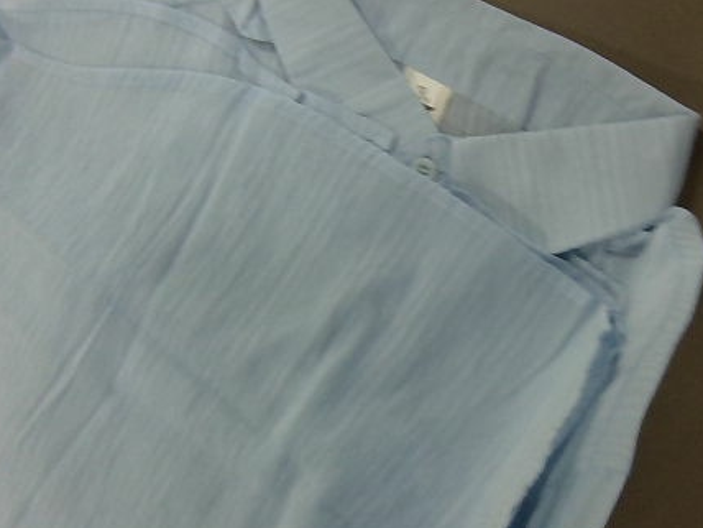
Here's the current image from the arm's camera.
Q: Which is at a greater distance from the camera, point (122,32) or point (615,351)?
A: point (122,32)
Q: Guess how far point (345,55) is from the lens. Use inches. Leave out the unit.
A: 14.0
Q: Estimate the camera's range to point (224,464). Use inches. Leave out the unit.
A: 15.3
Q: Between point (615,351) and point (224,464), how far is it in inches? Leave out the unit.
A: 7.9
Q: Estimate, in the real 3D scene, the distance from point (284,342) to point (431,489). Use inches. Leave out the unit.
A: 3.8
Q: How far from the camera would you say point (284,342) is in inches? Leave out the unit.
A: 14.6
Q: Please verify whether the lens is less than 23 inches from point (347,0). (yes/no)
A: yes
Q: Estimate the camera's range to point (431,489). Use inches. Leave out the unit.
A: 13.7
